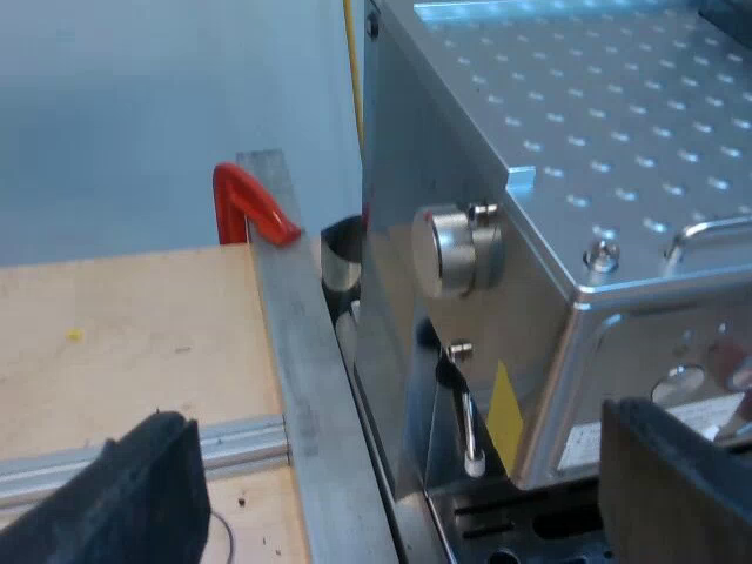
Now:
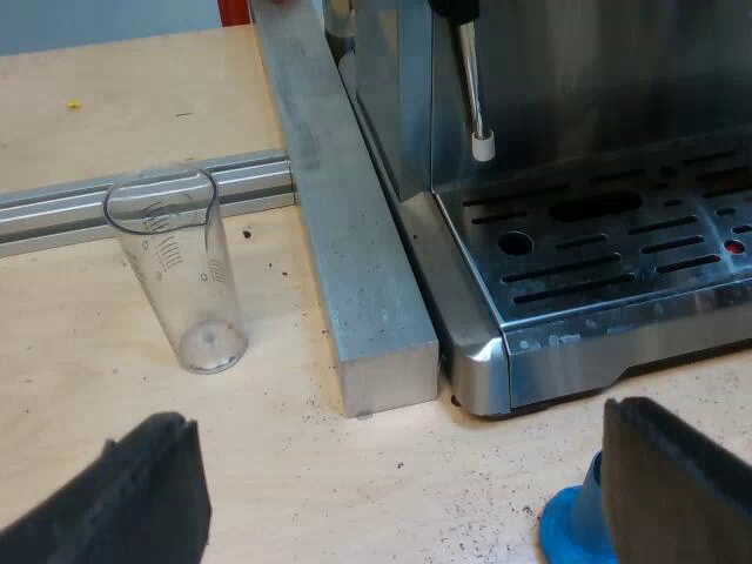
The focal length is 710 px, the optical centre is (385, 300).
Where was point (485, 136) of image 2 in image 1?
[477, 458]
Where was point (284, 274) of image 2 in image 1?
[278, 553]
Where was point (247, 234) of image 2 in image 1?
[241, 502]
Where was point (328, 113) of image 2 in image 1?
[326, 385]
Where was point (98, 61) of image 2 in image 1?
[99, 281]
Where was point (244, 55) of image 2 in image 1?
[242, 282]
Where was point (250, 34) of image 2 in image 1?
[247, 257]
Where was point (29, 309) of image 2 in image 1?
out of view
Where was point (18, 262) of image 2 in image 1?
hidden
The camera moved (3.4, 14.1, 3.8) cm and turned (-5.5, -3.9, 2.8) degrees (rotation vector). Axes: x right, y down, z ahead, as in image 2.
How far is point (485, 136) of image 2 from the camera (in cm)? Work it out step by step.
In image 1: (477, 458)
Lens distortion: small
Corrected for the turn = (477, 458) rotated by (5.5, 3.9, -2.8) degrees = (531, 383)
Shift in y = 383 - 136 = 247 px
Pixels from centre = 383 - 300 = 83 px
Depth = (focal length * move down - pixels from centre * move ahead) / shift = (710 * 14.1 - 83 * 3.8) / 247 = (10011 - 315.4) / 247 = 9695.6 / 247 = 39.3 cm
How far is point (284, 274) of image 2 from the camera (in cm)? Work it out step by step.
In image 1: (278, 553)
Lens distortion: small
Corrected for the turn = (278, 553) rotated by (5.5, 3.9, -2.8) degrees = (340, 481)
Shift in y = 481 - 274 = 207 px
Pixels from centre = 481 - 300 = 181 px
Depth = (focal length * move down - pixels from centre * move ahead) / shift = (710 * 14.1 - 181 * 3.8) / 207 = (10011 - 687.8) / 207 = 9323.2 / 207 = 45.0 cm
